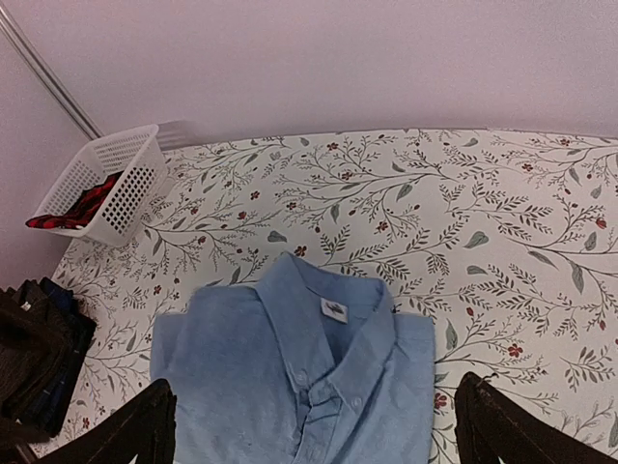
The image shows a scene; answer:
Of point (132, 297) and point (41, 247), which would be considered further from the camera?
point (41, 247)

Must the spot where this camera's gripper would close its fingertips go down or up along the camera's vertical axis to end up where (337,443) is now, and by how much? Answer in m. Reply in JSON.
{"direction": "down", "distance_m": 0.128}

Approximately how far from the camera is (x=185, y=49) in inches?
18.84

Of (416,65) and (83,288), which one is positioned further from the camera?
(83,288)

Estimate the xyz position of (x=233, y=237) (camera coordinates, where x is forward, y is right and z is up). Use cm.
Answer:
(47.2, -11.3, -1.0)

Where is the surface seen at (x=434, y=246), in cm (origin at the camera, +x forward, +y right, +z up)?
(36.0, 14.1, -1.9)

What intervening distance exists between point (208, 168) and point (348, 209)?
0.308 meters

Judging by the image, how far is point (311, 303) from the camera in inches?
12.27

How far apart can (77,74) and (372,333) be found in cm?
79.5

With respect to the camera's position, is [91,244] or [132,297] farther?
[91,244]

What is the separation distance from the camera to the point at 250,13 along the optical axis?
0.401 m

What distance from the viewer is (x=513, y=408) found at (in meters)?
0.065

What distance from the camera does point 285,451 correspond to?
0.248m

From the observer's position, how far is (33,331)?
0.387 meters

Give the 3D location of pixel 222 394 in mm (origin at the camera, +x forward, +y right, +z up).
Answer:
(276, -83, -154)

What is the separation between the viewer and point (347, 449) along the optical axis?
24.0 centimetres

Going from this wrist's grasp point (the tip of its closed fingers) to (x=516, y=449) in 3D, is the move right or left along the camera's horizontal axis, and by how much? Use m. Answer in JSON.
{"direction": "right", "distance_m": 0.048}

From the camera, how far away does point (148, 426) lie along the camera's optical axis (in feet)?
0.243

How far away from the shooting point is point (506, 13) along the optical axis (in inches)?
11.68

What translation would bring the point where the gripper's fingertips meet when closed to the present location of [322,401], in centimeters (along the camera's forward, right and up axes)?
(16.8, 0.8, -9.7)

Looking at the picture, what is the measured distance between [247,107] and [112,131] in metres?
0.429

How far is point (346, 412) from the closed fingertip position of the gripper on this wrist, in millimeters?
192

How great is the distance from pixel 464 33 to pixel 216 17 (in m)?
0.357

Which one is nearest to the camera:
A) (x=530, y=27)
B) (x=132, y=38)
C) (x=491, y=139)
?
(x=530, y=27)

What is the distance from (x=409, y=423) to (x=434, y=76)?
1.416ft

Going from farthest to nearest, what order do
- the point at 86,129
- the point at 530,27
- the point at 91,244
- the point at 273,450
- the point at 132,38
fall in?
the point at 86,129, the point at 91,244, the point at 132,38, the point at 530,27, the point at 273,450

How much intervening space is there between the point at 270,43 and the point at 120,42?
12.24 inches
